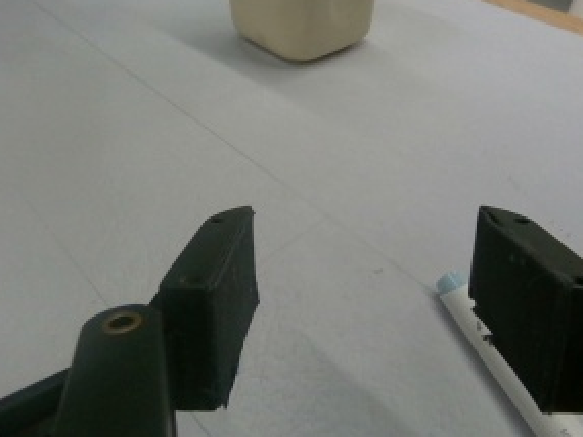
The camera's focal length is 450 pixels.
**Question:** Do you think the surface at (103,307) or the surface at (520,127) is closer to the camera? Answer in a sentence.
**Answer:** Between the surface at (103,307) and the surface at (520,127), the one closer to the camera is the surface at (103,307).

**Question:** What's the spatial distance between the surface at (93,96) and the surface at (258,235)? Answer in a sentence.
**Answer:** Going straight from the surface at (93,96) to the surface at (258,235) covers 14.9 cm.

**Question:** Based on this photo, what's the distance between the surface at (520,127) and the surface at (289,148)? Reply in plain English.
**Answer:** Straight-line distance, the surface at (520,127) to the surface at (289,148): 13.5 cm.

